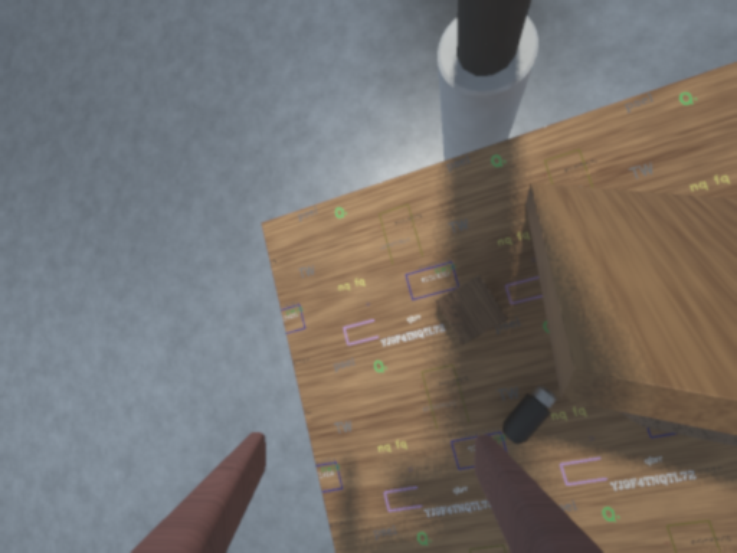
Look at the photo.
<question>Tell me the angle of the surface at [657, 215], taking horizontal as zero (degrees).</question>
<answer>roughly 53°</answer>
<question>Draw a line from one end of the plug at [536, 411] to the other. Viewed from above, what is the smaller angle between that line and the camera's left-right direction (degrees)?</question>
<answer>roughly 52°</answer>
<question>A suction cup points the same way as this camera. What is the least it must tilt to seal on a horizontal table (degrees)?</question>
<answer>roughly 14°</answer>
